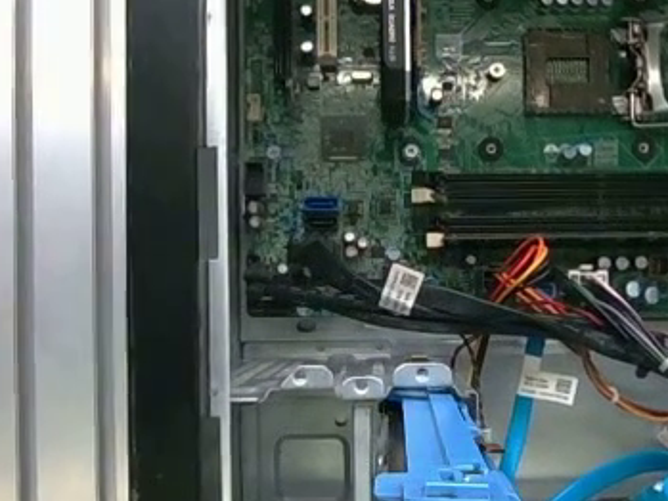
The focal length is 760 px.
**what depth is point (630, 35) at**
Around 361mm.

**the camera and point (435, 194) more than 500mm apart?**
No.

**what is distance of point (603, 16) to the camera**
Around 366mm.

